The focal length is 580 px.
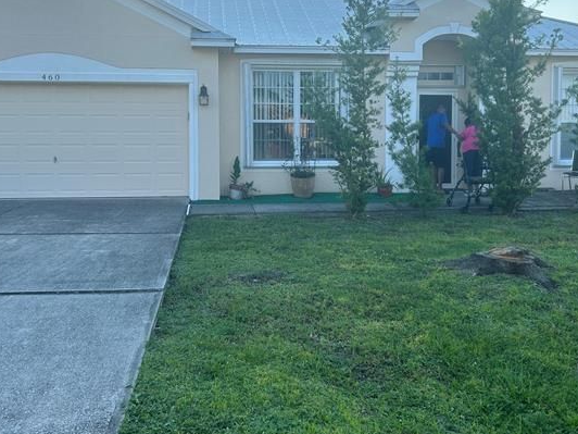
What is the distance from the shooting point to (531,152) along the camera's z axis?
32.2ft

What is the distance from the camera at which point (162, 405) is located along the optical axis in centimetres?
329

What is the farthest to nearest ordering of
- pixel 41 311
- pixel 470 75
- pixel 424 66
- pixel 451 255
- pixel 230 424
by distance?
pixel 424 66 → pixel 470 75 → pixel 451 255 → pixel 41 311 → pixel 230 424

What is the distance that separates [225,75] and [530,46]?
18.8 feet

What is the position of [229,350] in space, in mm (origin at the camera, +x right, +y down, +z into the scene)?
(-406, 912, 4051)

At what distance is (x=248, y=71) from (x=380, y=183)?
13.1ft

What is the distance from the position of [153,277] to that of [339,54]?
5197 mm

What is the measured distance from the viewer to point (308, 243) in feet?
25.0

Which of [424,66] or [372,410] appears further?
[424,66]

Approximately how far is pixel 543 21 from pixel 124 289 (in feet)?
43.3

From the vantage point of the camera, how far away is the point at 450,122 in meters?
13.5

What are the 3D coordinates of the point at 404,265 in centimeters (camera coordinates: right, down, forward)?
(126, 53, 641)

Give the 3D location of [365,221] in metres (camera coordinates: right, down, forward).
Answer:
(1.23, 0.06, 9.40)

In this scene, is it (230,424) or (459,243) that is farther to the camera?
(459,243)

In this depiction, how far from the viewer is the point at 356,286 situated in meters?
5.56

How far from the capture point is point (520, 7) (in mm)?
9059

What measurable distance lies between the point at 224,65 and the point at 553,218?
675 centimetres

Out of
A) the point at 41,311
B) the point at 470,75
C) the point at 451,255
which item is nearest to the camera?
the point at 41,311

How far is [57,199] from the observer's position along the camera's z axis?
1107 centimetres

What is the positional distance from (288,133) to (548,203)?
17.2 feet

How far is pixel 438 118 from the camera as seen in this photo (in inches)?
470

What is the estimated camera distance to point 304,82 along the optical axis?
1201 centimetres

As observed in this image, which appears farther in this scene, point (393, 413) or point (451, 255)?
point (451, 255)
